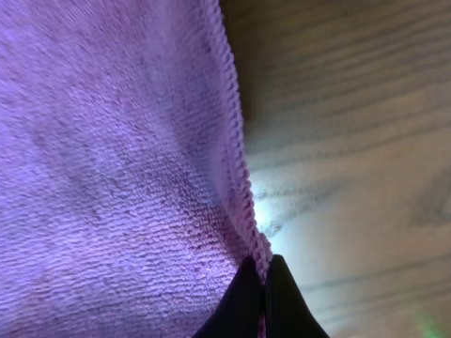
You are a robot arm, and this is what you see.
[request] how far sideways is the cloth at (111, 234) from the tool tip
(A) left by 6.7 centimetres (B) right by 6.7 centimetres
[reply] A
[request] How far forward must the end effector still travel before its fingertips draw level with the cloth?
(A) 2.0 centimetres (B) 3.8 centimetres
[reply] B
